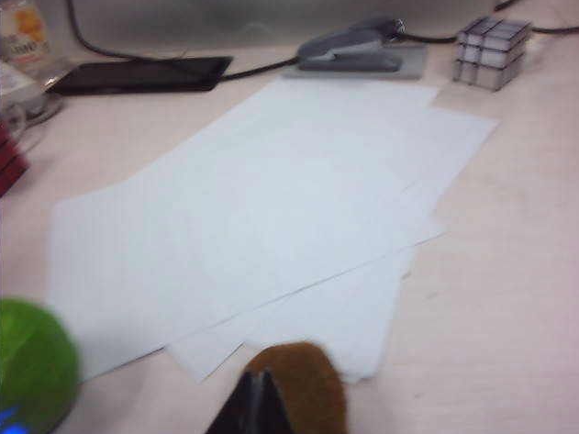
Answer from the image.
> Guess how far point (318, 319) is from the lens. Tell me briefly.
Roughly 27.8cm.
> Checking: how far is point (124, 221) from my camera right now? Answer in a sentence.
Point (124, 221) sits about 38.1cm away.
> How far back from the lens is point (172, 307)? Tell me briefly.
30.2cm, roughly.
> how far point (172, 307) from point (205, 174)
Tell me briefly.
About 15.9cm, straight-line.
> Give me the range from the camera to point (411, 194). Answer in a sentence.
I'd say 35.7cm.
